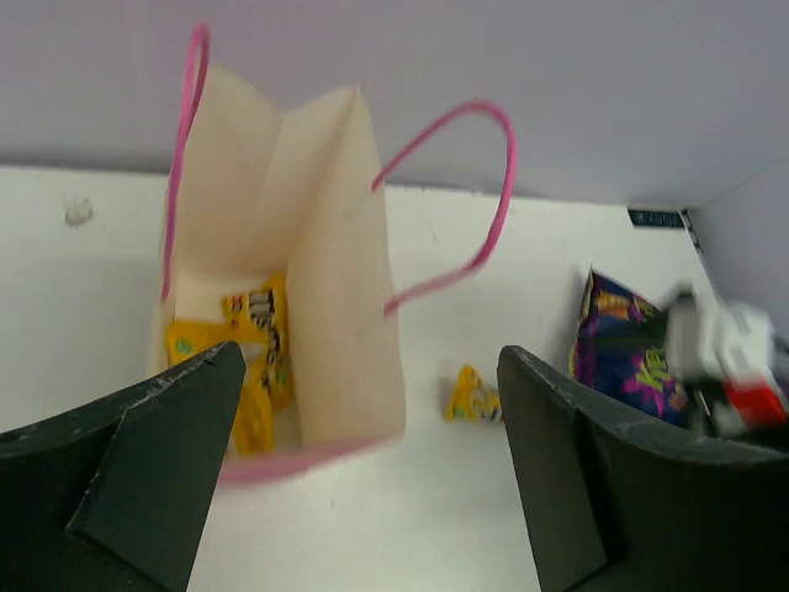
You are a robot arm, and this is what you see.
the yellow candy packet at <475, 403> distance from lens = 49.2 centimetres.
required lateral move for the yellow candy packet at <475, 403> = Right.
